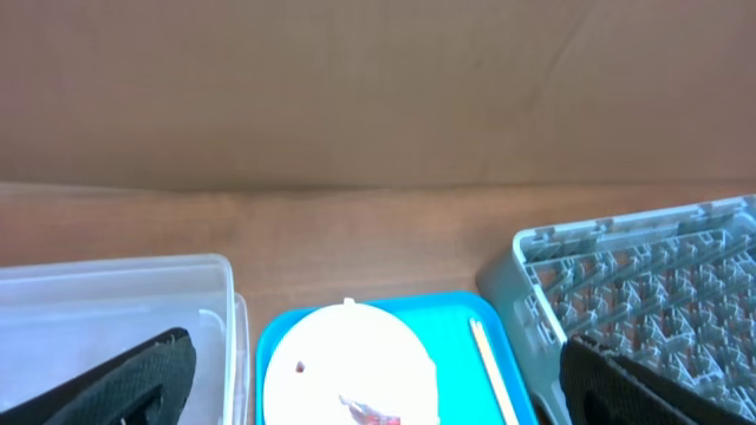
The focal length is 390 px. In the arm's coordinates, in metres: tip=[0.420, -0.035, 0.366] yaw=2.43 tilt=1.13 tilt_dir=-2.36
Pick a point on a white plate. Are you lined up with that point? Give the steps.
White plate: at (343, 366)
Where the gripper would land if it went straight down: below the image
Offset right in the image ≈ 0.021 m
Offset up in the image ≈ 0.101 m
Image right, in the arm's axes = (cos(yaw), sin(yaw)) = (cos(2.43), sin(2.43)) = (-0.757, 0.653)
Image up, in the arm's axes = (-sin(yaw), cos(yaw)) = (-0.653, -0.757)
Move = offset right × image right + offset up × image up = 0.021 × (-0.757, 0.653) + 0.101 × (-0.653, -0.757) = (-0.082, -0.063) m
Goal = tip + move = (0.420, -0.035) + (-0.082, -0.063) = (0.338, -0.098) m
Distance to move = √((-0.082)² + (-0.063)²) = 0.103 m
Lined up (within 0.02 m)? 0.103 ≥ 0.02, so no
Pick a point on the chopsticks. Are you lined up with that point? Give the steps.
Chopsticks: at (490, 372)
Where the gripper would land if it went straight down: below the image
Offset right in the image ≈ 0.200 m
Offset up in the image ≈ 0.104 m
Image right, in the arm's axes = (cos(yaw), sin(yaw)) = (cos(2.43), sin(2.43)) = (-0.757, 0.653)
Image up, in the arm's axes = (-sin(yaw), cos(yaw)) = (-0.653, -0.757)
Move = offset right × image right + offset up × image up = 0.200 × (-0.757, 0.653) + 0.104 × (-0.653, -0.757) = (-0.219, 0.052) m
Goal = tip + move = (0.420, -0.035) + (-0.219, 0.052) = (0.201, 0.017) m
Distance to move = √((-0.219)² + 0.052²) = 0.225 m
Lined up (within 0.02 m)? 0.225 ≥ 0.02, so no
